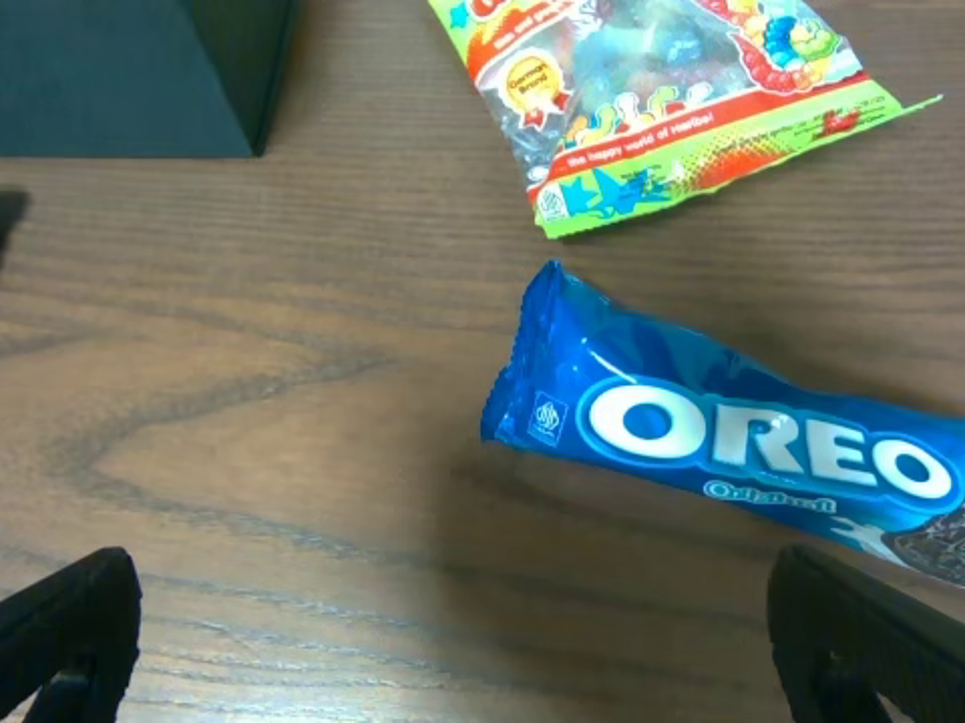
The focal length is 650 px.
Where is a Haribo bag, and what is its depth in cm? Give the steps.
Pixel: (654, 97)
Opposite edges: (495, 118), (893, 118)
Apparent size = 893 - 495 = 398 px
Real size ≈ 14.1 cm
Distance from the camera = focal length × real size / apparent size = 650 × 14.1 / 398 = 23.0 cm
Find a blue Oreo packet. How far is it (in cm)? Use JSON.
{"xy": [626, 394], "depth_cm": 17.3}
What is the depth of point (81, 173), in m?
0.265
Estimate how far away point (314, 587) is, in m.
0.196
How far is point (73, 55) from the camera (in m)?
0.216
